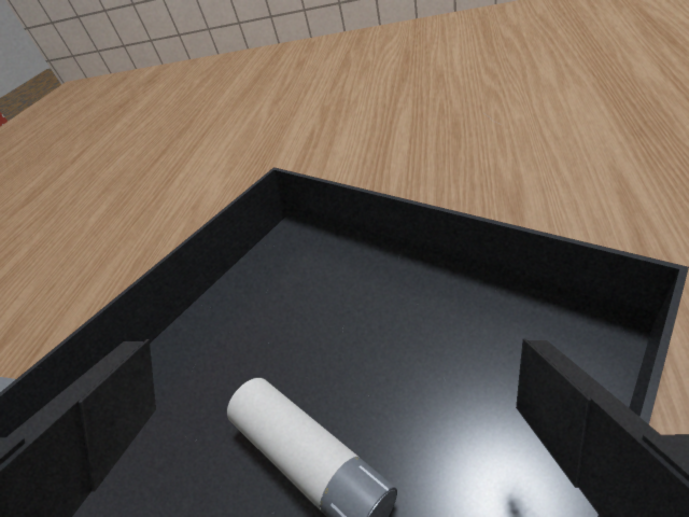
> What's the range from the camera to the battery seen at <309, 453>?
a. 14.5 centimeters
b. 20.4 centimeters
a
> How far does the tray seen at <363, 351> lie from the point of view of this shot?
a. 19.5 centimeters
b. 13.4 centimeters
a
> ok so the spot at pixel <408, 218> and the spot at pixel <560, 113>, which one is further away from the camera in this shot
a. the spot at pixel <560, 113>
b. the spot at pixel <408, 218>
a
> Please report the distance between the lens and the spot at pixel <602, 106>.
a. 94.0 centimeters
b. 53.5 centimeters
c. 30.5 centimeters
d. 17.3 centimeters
c
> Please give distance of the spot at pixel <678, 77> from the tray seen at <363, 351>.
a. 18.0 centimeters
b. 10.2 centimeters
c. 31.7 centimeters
c
